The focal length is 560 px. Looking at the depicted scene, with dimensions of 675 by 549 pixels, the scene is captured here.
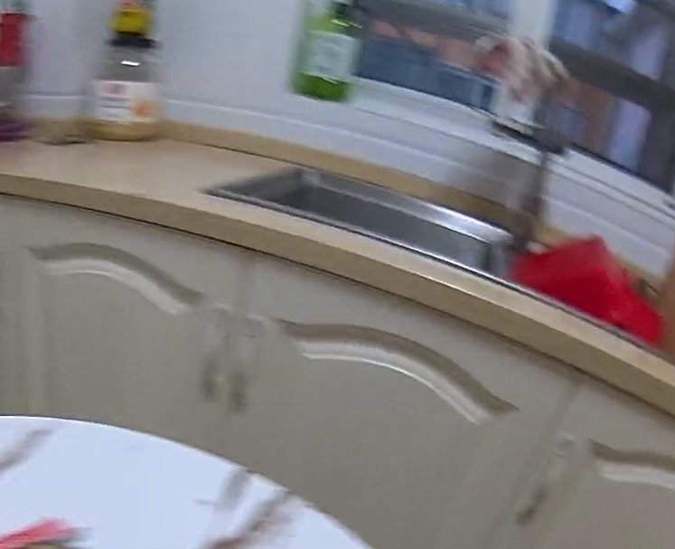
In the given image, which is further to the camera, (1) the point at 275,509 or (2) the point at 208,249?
(2) the point at 208,249

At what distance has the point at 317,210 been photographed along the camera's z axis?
1171 millimetres

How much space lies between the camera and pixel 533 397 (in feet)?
2.29

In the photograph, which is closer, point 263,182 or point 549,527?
point 549,527

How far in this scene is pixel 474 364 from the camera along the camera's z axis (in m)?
0.71

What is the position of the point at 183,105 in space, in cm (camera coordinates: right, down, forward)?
(-34.3, -42.1, 133.2)

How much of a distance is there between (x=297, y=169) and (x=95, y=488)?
3.020 ft

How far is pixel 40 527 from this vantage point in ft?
1.02

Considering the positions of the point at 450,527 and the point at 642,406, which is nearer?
the point at 642,406

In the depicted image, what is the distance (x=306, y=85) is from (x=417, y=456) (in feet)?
2.80

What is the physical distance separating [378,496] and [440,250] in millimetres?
510

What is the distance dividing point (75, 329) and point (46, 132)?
0.57 m

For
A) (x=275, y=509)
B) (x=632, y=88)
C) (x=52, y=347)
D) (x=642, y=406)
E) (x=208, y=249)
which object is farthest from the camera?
(x=632, y=88)

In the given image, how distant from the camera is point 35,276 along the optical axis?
2.816 feet

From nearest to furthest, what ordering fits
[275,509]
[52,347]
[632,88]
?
[275,509]
[52,347]
[632,88]

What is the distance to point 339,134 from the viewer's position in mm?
1281

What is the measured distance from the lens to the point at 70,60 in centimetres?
116.6

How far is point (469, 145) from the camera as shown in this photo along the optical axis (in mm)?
1218

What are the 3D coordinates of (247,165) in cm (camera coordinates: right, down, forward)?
(-16.9, -21.9, 113.5)

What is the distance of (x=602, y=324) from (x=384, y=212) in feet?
1.68

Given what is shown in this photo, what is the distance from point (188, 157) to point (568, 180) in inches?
31.14

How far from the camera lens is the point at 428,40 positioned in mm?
1269

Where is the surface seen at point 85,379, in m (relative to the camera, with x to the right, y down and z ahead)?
(-0.415, 0.162, 0.889)
